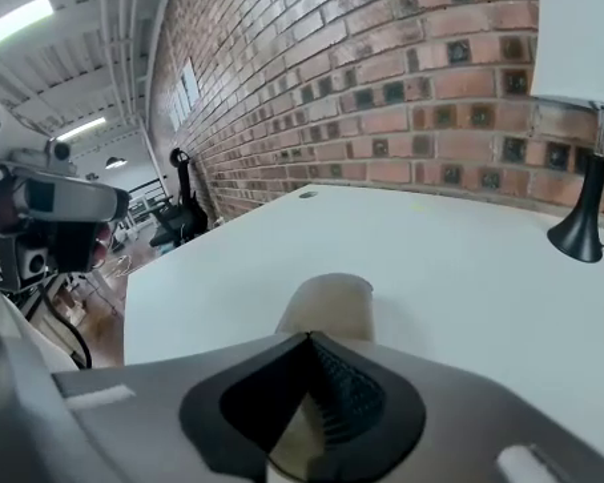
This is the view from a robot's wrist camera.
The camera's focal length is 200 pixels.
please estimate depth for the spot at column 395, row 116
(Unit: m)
0.371 m.
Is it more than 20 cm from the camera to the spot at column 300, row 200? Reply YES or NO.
YES.
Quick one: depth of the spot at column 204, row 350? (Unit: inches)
7.6 in.
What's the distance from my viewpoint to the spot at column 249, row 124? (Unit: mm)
796 mm.
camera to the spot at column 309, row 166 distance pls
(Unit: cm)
65.8 cm.
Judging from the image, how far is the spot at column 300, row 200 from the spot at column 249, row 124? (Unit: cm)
51.6 cm.
